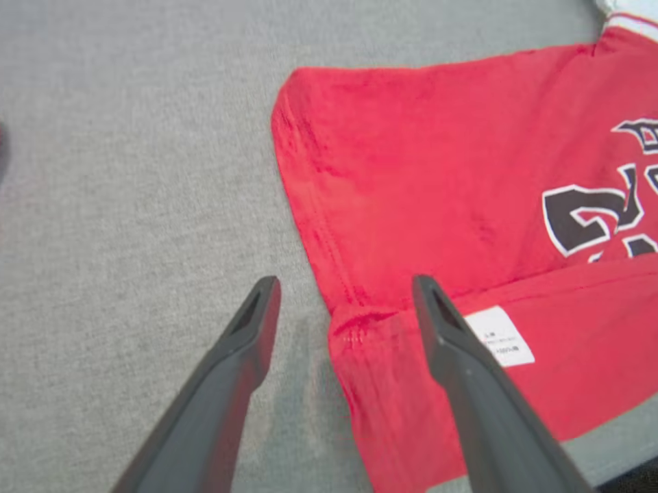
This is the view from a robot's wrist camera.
[request] Point x=389, y=300: less than 14in from camera?
[reply] Yes
[request] From point x=568, y=278, how far is point x=134, y=240?
[reply] 9.0in
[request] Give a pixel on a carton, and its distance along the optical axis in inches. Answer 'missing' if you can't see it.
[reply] missing
[request] What's the spatial distance between the jersey at x=465, y=205 and point x=500, y=196? Answer 'missing' if you can't see it.
[reply] 0.9in
